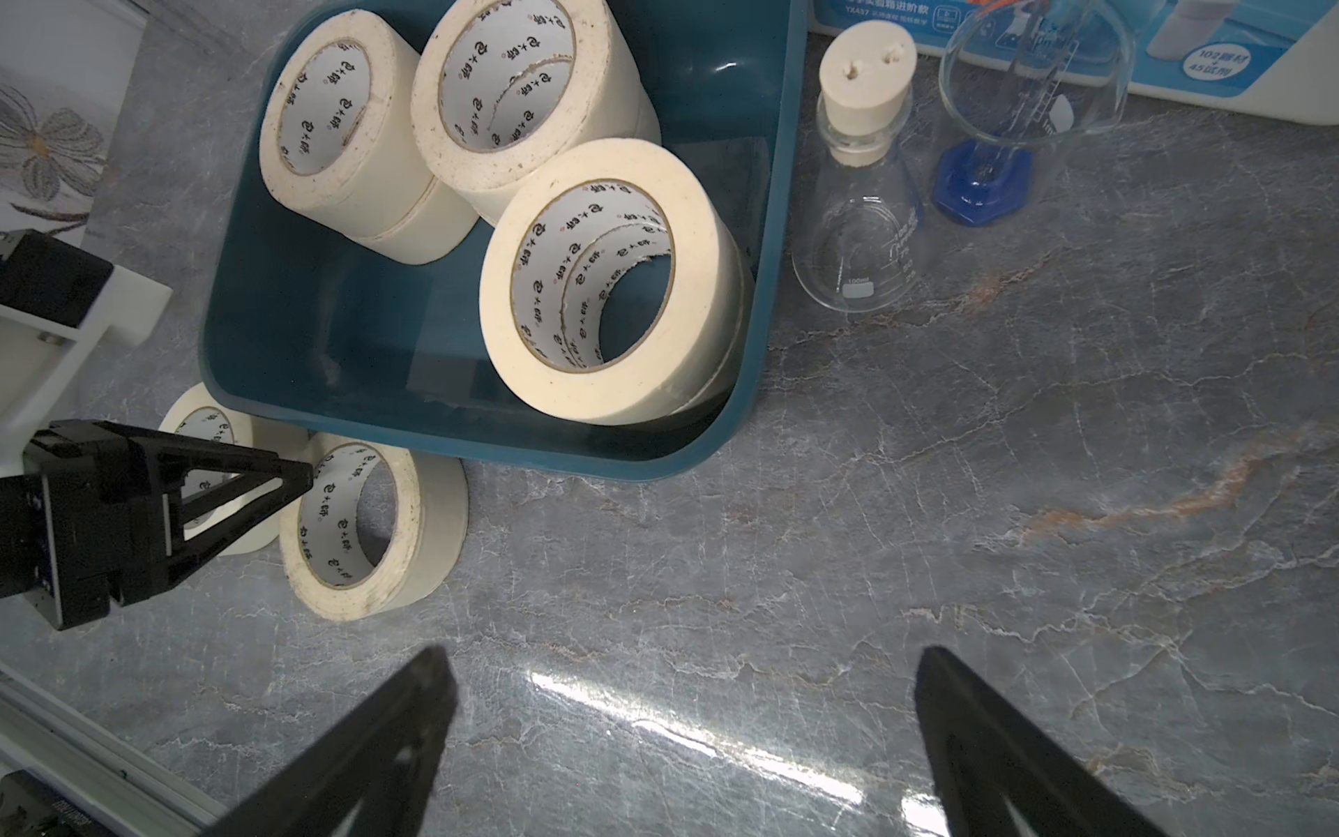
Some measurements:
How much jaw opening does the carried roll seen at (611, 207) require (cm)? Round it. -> About 12 centimeters, judging by the image.
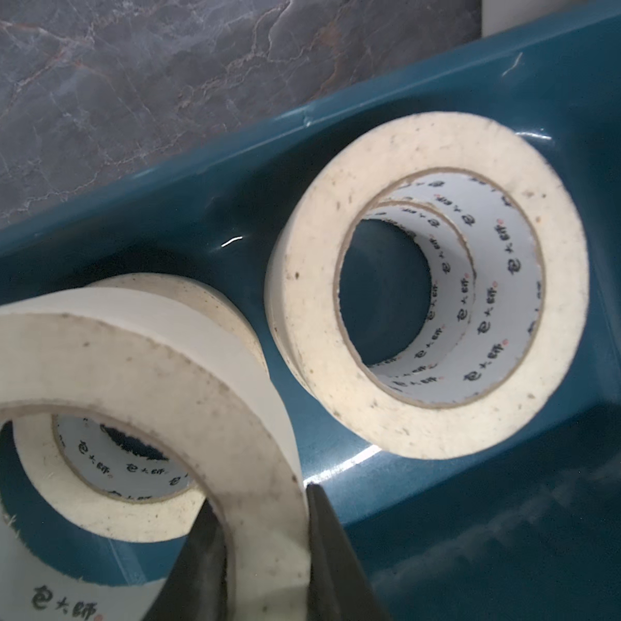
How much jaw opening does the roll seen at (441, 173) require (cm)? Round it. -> About 12 centimeters, judging by the image.
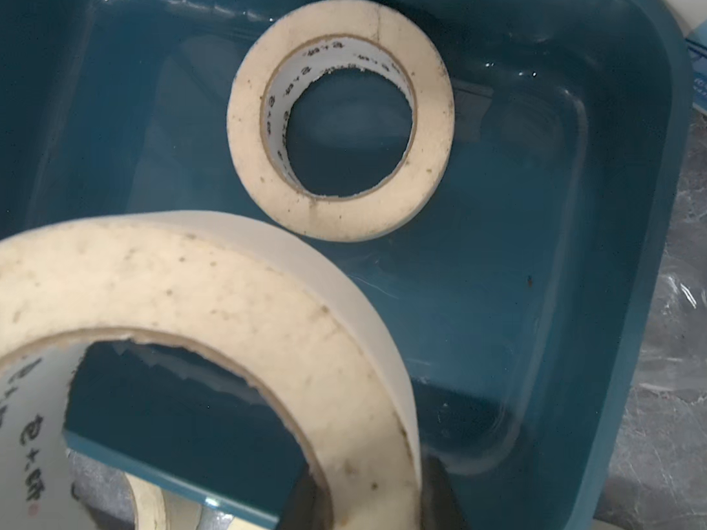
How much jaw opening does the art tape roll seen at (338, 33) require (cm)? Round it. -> About 12 centimeters, judging by the image.
